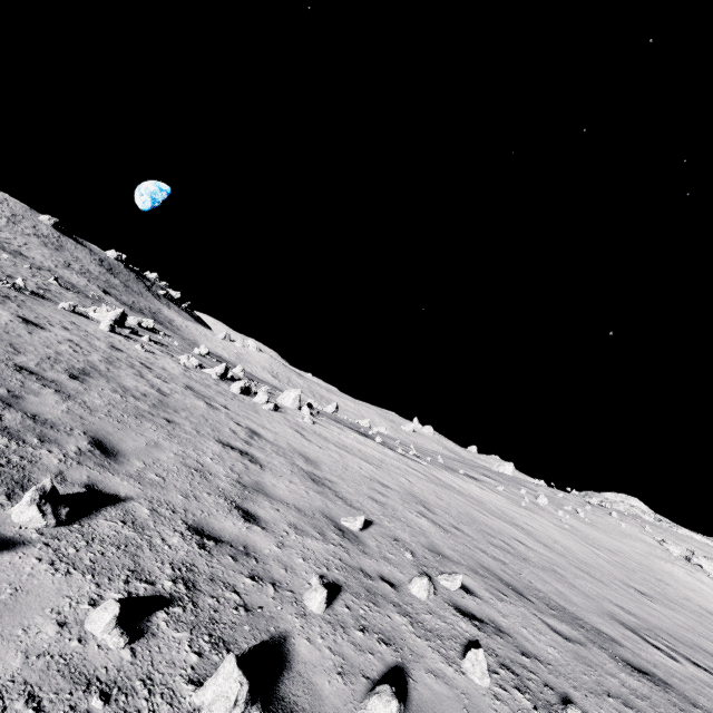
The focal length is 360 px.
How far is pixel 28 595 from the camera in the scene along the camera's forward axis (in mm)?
2535

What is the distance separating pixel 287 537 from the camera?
523 cm

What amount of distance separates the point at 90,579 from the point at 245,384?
16226 millimetres

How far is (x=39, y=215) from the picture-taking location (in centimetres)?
7956

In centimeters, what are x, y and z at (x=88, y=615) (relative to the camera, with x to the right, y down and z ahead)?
(-195, 189, 260)

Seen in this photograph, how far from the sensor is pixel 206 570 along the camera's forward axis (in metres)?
3.69

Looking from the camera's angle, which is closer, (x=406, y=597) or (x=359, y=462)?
(x=406, y=597)

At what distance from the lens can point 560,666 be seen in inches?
207

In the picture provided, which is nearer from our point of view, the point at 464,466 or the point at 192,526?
the point at 192,526

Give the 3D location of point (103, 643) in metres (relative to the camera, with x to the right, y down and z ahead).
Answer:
(-1.74, 1.97, 2.45)

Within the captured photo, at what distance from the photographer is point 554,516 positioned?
2073 cm

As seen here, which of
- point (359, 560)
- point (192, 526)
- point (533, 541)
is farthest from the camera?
point (533, 541)

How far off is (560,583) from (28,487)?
12137 millimetres

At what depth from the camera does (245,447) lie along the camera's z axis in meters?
8.80

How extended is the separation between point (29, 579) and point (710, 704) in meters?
11.0

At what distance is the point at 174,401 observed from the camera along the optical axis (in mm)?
10102

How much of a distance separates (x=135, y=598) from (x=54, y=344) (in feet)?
33.9

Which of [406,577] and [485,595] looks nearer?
[406,577]

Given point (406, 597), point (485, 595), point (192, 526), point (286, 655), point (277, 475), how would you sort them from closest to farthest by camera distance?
point (286, 655) < point (192, 526) < point (406, 597) < point (485, 595) < point (277, 475)

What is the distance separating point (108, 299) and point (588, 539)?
6060cm

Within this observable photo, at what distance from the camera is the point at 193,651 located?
2.71 metres

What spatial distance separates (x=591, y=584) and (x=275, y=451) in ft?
35.7

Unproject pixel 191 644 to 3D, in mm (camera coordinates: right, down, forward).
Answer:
(-1281, 2229, 2760)
